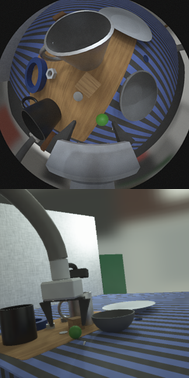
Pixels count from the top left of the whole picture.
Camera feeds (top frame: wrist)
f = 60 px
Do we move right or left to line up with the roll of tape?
Left.
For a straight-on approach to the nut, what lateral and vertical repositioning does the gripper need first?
117 millimetres to the left, 112 millimetres up.
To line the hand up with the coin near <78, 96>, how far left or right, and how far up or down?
38 millimetres to the left, 51 millimetres up.
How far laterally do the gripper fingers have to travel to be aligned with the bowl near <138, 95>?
118 millimetres to the right.
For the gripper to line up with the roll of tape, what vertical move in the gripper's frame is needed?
106 millimetres up.
